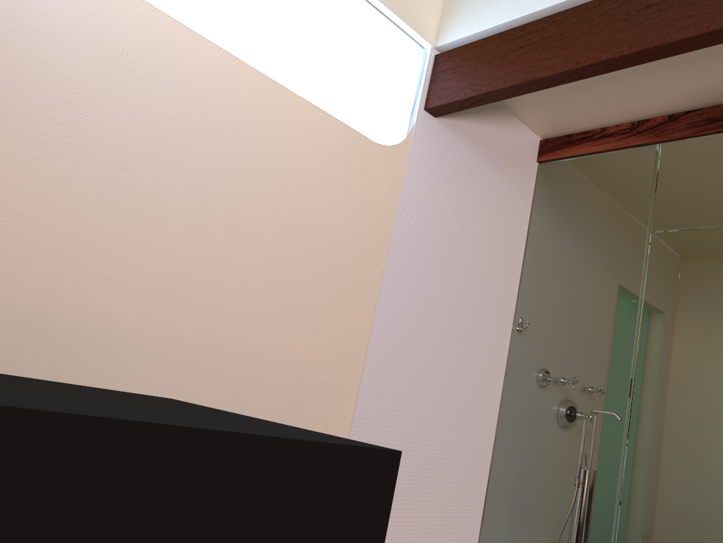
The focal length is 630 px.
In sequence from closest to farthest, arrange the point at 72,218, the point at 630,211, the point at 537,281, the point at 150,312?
the point at 72,218 → the point at 150,312 → the point at 630,211 → the point at 537,281

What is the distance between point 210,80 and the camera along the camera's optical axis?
83.0 inches

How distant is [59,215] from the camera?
1.75 m

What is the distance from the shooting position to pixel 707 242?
2839mm

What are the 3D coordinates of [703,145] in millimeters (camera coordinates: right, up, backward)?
(1638, 723, -2996)

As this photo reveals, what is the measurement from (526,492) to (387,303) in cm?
124

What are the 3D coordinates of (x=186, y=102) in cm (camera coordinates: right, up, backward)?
(-57, 63, -204)

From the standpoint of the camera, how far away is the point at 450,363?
3.01 metres

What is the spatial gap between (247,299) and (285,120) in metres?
0.69

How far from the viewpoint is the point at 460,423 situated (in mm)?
3081

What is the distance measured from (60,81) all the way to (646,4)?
6.55 feet

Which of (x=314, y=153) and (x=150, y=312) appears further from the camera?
(x=314, y=153)

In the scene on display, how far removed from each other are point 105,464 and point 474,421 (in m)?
2.63

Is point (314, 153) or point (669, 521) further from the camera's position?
point (669, 521)

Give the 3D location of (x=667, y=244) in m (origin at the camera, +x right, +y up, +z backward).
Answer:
(1.45, 0.25, -2.96)

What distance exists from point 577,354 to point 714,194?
0.97 meters

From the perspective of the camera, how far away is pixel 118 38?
189 cm

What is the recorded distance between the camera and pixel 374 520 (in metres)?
1.04

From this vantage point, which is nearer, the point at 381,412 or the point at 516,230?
the point at 381,412

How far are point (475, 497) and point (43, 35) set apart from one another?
270 cm

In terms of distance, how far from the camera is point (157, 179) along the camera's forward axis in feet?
6.42

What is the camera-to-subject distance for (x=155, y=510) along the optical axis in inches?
30.1

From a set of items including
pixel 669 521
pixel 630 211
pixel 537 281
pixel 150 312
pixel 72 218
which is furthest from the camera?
pixel 537 281
